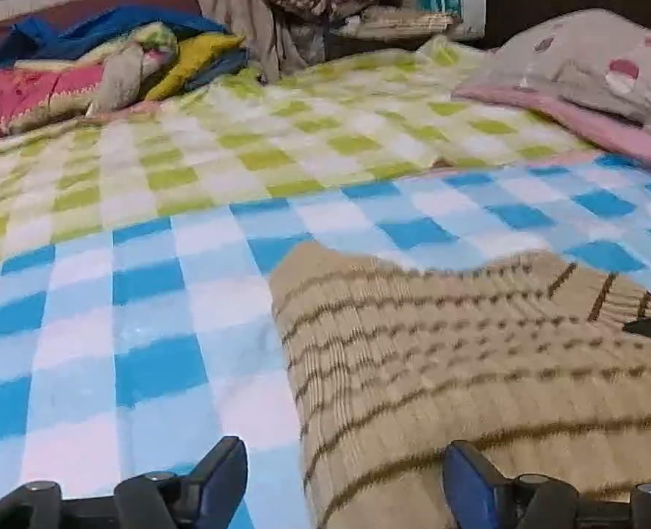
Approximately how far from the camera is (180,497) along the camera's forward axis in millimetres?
100

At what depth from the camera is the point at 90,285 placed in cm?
39.2

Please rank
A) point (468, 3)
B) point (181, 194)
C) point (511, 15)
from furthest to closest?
point (468, 3) > point (511, 15) > point (181, 194)

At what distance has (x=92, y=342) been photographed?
326mm

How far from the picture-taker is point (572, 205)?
50.3cm

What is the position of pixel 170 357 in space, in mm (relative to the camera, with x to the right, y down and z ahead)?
(-91, 53, 308)

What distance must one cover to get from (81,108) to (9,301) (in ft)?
3.91

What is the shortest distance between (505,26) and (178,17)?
3.495 feet

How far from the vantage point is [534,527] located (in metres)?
0.08

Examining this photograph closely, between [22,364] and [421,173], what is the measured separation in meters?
0.43

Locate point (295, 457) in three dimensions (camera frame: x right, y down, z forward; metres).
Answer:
(-0.014, 0.086, 0.234)

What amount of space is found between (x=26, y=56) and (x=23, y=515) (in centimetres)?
187.1

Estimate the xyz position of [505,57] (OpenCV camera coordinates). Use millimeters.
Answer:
(293, -350, 833)

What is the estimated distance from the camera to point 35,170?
725mm

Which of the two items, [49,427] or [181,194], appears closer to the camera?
[49,427]

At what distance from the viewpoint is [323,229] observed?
0.46 m

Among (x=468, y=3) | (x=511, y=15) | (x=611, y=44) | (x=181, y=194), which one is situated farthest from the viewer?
(x=468, y=3)

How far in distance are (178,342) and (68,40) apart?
1646 millimetres

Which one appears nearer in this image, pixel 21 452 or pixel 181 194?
pixel 21 452

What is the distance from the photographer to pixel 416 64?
4.075 feet

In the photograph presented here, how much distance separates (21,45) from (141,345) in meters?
1.68

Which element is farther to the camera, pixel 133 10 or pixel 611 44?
pixel 133 10

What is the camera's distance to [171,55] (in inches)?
61.75
